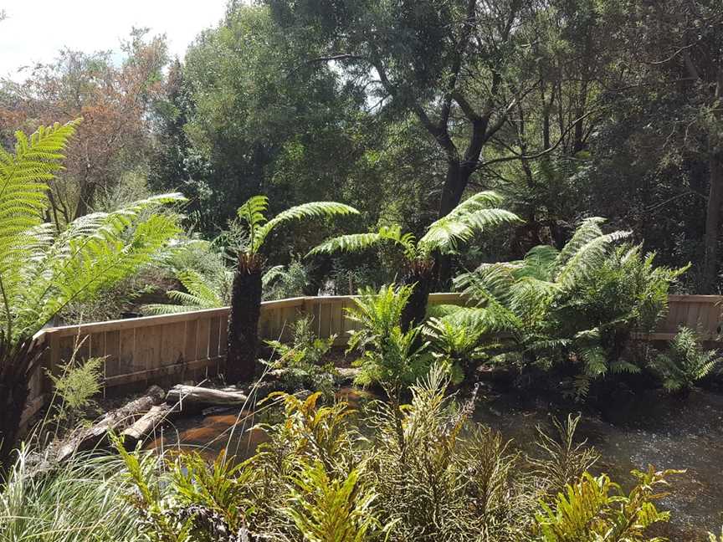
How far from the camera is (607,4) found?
9.06 metres

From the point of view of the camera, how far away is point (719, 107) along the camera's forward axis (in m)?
8.27

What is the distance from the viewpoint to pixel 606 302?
6.73 m

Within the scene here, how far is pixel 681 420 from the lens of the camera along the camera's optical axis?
623 cm

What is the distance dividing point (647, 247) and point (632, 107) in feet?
8.97

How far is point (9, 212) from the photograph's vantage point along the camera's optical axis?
321 cm

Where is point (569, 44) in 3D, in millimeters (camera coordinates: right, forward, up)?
(3531, 9562, 3844)

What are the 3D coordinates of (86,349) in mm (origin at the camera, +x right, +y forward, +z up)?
(-2620, 5367, -746)

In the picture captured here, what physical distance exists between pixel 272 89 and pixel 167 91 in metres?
7.34

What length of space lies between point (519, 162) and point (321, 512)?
14.2 meters

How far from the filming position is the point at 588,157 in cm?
1121

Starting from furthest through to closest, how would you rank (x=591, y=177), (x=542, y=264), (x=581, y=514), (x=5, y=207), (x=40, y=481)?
(x=591, y=177), (x=542, y=264), (x=5, y=207), (x=40, y=481), (x=581, y=514)

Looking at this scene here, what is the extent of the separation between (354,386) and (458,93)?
6.41 metres

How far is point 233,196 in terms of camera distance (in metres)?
13.3

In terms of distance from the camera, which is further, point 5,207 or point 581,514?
point 5,207

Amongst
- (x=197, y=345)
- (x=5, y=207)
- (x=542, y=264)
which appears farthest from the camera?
(x=542, y=264)

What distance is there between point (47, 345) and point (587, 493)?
4.88 metres

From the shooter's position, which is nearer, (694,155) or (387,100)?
(694,155)

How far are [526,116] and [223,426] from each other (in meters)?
10.1

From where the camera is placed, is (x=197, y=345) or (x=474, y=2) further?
(x=474, y=2)

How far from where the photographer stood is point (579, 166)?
35.4 feet

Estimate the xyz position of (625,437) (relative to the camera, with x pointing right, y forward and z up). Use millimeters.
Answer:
(2648, 5648, -1674)

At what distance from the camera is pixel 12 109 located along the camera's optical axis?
14.4 meters
